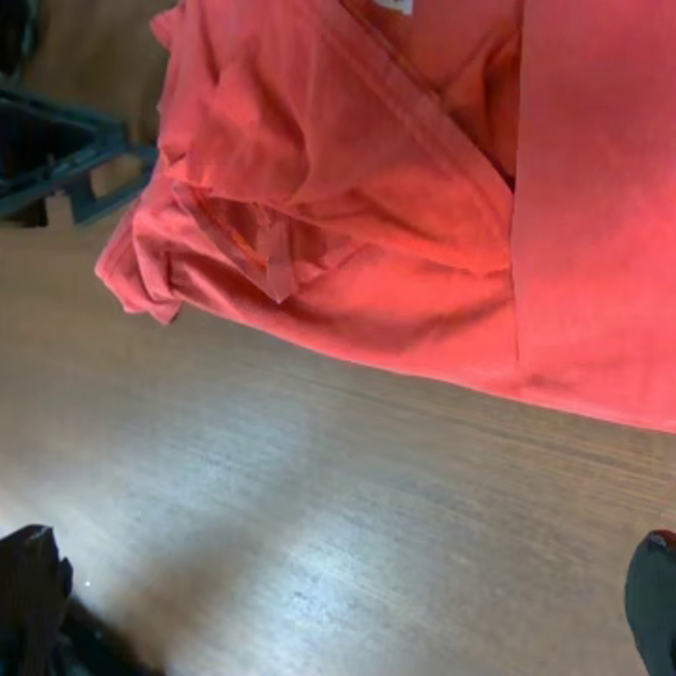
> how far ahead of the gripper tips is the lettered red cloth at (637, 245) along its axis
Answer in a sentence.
The axial distance from the jaws to the lettered red cloth is 133 millimetres.
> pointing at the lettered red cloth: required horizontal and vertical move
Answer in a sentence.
To aim the arm at the lettered red cloth, jog it 100 millimetres to the right and 13 millimetres up.
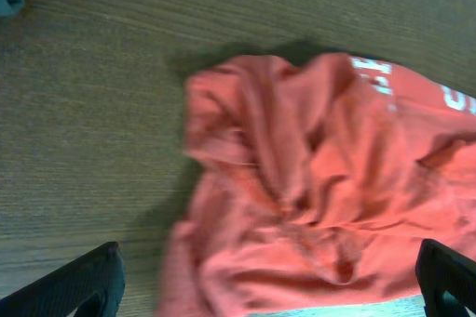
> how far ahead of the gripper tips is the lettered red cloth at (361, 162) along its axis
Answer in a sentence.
The axial distance from the jaws to the lettered red cloth is 145 millimetres.
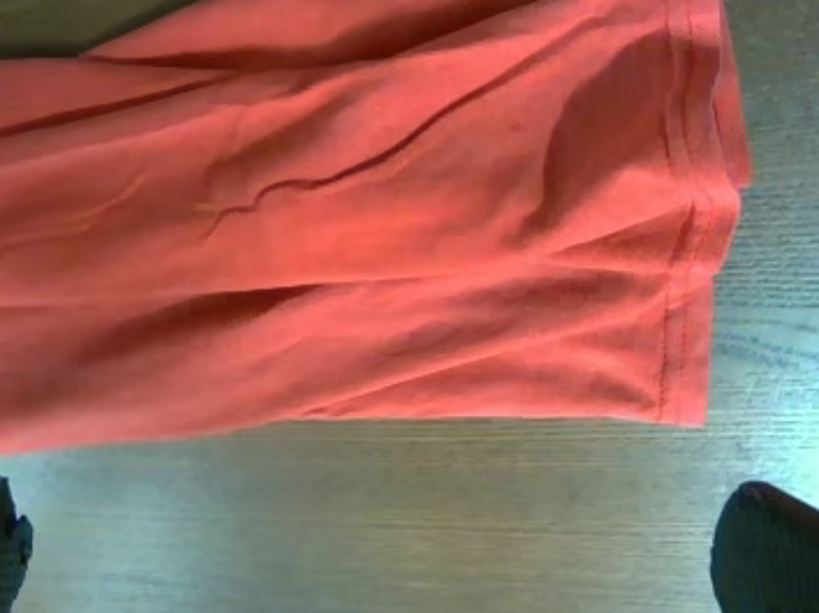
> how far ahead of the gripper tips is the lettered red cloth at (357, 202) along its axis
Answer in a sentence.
The axial distance from the jaws to the lettered red cloth is 164 millimetres.
